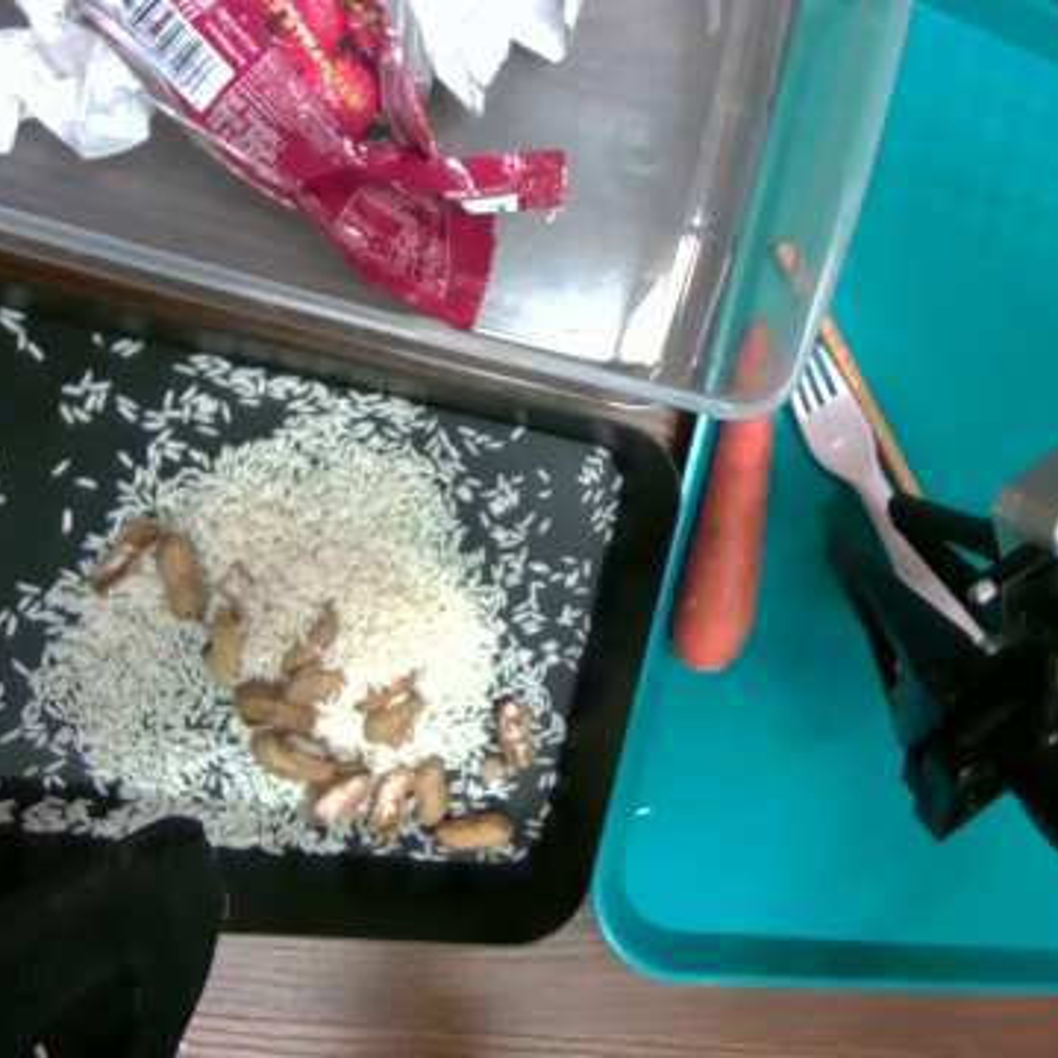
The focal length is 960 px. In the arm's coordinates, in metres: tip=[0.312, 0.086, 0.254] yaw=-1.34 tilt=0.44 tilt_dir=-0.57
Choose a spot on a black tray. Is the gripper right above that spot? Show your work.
Black tray: at (571, 809)
Where the gripper would land: (439, 521)
Error right in the picture ~ 0.045 m
Error up in the picture ~ -0.112 m
Picture right, in the arm's axes = (cos(yaw), sin(yaw)) = (cos(-1.34), sin(-1.34)) = (0.229, -0.973)
Picture up, in the arm's axes = (-sin(yaw), cos(yaw)) = (0.973, 0.229)
Move = error right * picture right + error up * picture up = 0.045 * (0.229, -0.973) + (-0.112) * (0.973, 0.229) = (-0.099, -0.069) m
New position = tip + move = (0.312, 0.086) + (-0.099, -0.069) = (0.213, 0.017) m
Length of the move = sqrt((-0.099)**2 + (-0.069)**2) = 0.121 m
Lined up (within 0.02 m)? 0.121 >= 0.02, so no
